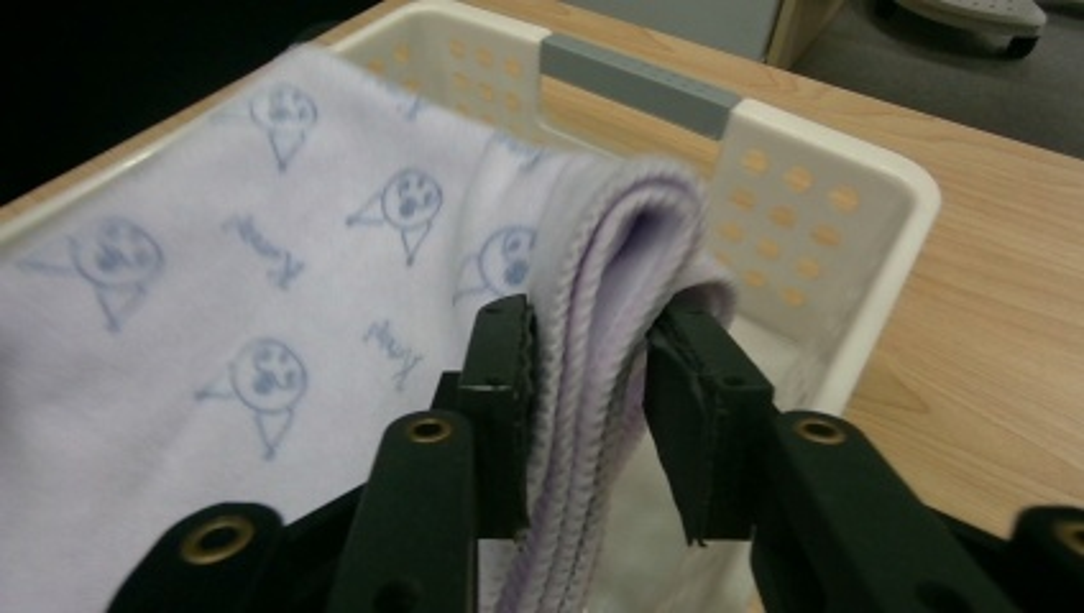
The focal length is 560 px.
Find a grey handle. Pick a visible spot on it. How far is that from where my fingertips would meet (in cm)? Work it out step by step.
Where the fingertips would meet: pixel (585, 338), depth ≈ 11.2 cm
Grey handle: pixel (640, 77), depth ≈ 19.4 cm
Forward = object depth - fingertip depth = 19.4 - 11.2 = 8.2 cm
Right of the fingertips ≈ 2.6 cm
Down from the fingertips ≈ -8.6 cm
Total distance = √(forward² + right² + down²) = √(8.2² + 2.6² + (-8.6)²) = 12.2 cm
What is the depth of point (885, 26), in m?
1.450
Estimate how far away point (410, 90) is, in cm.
24.6
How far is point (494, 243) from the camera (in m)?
0.139
